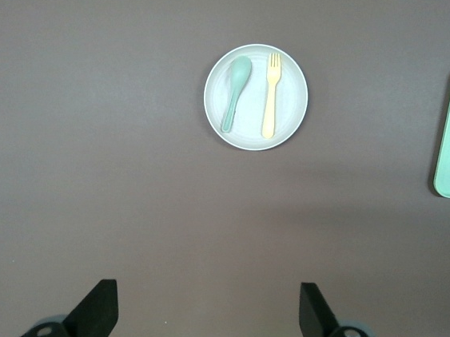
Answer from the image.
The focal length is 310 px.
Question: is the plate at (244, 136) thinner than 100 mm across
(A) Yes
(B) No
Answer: (B) No

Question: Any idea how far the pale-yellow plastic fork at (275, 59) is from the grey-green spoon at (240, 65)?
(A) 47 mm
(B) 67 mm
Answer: (B) 67 mm

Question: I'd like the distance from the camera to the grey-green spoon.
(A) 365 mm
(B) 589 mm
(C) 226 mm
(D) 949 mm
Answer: (B) 589 mm

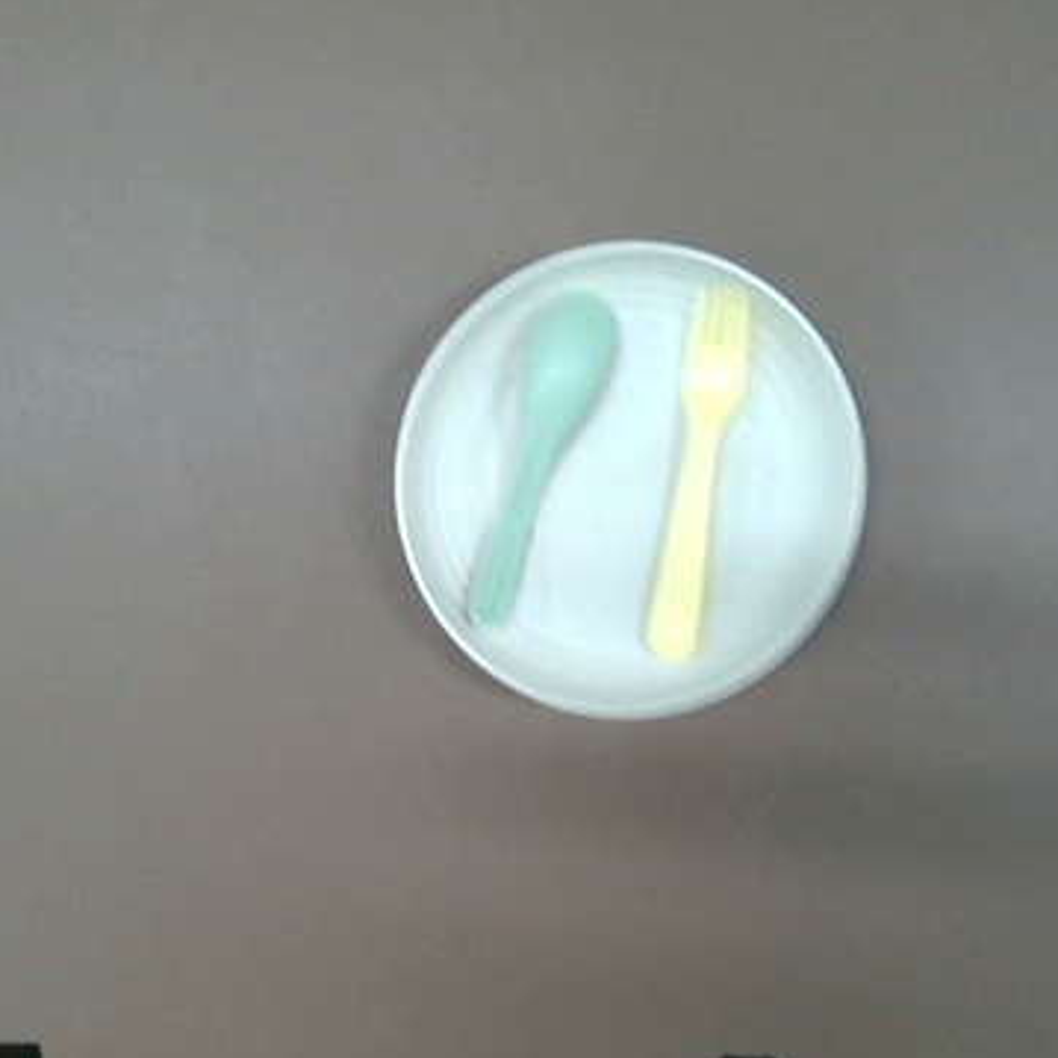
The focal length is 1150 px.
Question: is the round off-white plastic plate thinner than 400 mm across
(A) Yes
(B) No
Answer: (A) Yes

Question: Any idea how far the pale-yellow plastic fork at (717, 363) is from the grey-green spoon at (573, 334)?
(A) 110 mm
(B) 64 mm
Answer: (B) 64 mm

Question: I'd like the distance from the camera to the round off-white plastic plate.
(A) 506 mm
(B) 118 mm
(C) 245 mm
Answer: (A) 506 mm

